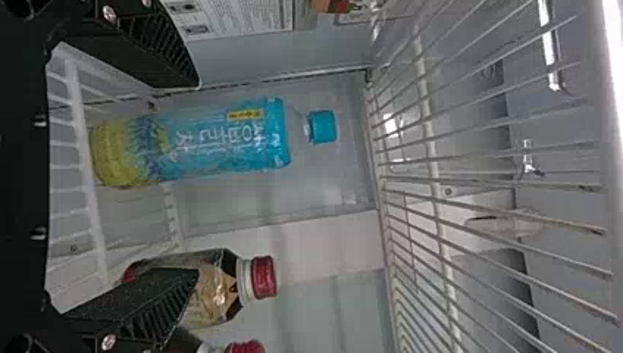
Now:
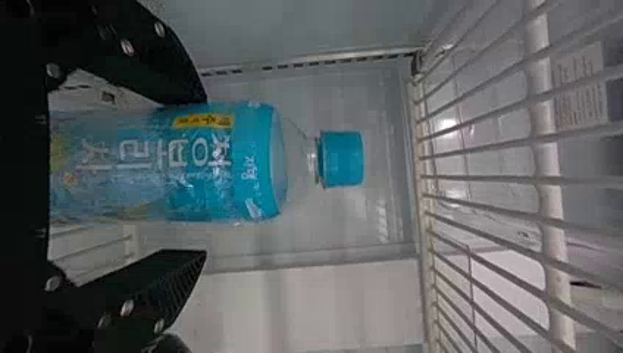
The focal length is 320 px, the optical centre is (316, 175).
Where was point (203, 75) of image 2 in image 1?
[220, 88]
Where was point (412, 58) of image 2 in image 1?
[364, 72]
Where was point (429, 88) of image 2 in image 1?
[378, 91]
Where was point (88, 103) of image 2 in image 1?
[141, 111]
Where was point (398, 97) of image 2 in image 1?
[358, 98]
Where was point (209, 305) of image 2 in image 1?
hidden
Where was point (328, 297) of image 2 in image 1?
[316, 241]
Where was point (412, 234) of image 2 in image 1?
[372, 195]
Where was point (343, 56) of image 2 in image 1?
[317, 72]
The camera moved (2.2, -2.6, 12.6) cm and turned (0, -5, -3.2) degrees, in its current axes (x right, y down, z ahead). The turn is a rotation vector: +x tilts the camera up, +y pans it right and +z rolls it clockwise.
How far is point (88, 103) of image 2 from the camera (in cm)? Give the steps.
Match in image 1: (141, 111)
Lens distortion: small
Corrected for the turn = (141, 111) rotated by (0, 5, 3.2) degrees = (179, 105)
Parallax in x = 179 - 88 = 91 px
Pixels from centre = 179 - 316 = -137 px
Depth = (focal length * move right - pixels from centre * move ahead) / parallax = (320 * 2.2 - (-137) * 12.6) / 91 = (704 - (-1726.2)) / 91 = 2430.2 / 91 = 26.7 cm
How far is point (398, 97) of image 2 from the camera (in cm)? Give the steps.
Match in image 1: (358, 98)
Lens distortion: small
Corrected for the turn = (358, 98) rotated by (0, 5, 3.2) degrees = (391, 100)
Parallax in x = 391 - 398 = -7 px, too small to triangulate
Depth ~ 30.9 cm
